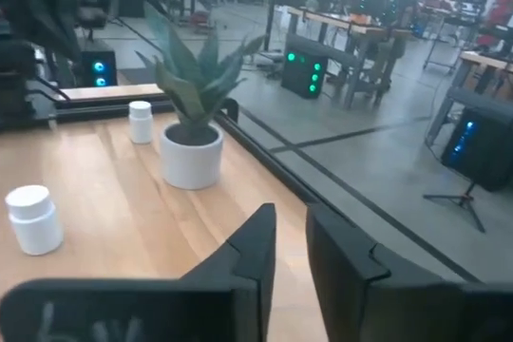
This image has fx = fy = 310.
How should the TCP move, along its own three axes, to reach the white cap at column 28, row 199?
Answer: 9.7 inches to the left, 3.2 inches down and 7.2 inches forward
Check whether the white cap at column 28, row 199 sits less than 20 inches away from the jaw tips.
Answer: yes
